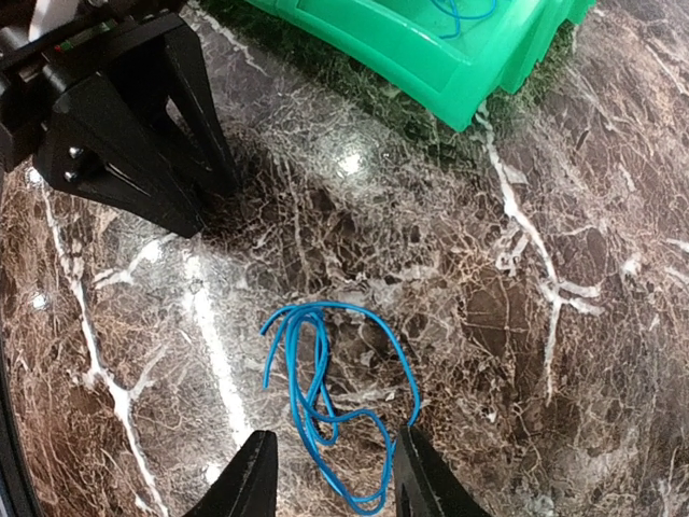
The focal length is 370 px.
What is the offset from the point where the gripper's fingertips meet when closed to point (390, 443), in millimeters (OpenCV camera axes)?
(23, 24, 46)

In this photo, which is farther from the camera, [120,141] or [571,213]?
[571,213]

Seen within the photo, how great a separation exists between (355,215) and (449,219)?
1.65 inches

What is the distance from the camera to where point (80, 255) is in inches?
7.31

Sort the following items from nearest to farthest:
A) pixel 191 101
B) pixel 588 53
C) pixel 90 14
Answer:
1. pixel 90 14
2. pixel 191 101
3. pixel 588 53

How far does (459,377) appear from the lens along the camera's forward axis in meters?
0.142

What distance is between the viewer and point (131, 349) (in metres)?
0.167

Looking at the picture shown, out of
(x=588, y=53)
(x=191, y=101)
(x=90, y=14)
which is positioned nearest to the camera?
(x=90, y=14)

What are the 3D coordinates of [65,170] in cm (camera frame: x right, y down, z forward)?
(-11.5, -3.8, 12.5)

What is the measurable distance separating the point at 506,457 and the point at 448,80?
6.25 inches

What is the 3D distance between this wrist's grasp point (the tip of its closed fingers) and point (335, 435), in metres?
0.055

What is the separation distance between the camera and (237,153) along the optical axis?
18.2 cm

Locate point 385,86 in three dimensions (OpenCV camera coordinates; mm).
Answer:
(27, -90, 178)

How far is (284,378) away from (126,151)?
0.112 meters

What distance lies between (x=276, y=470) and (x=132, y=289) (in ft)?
0.421

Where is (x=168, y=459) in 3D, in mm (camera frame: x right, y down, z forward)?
(-82, 99, 152)

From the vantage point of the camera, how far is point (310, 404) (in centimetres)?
14.7

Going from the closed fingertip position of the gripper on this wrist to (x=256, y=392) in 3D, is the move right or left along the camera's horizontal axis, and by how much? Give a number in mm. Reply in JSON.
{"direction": "left", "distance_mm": 35}

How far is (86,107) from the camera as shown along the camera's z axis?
100 millimetres

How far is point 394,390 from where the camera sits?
145mm

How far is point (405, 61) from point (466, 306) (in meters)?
0.107

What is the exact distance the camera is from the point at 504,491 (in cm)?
12.7

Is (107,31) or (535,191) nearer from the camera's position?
(107,31)

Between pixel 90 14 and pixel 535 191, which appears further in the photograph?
pixel 535 191

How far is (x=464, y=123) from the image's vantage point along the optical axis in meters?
0.135

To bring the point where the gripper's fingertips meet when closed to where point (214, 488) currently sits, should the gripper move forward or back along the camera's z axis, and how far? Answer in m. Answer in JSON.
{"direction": "back", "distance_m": 0.031}

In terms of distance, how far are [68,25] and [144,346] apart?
150mm
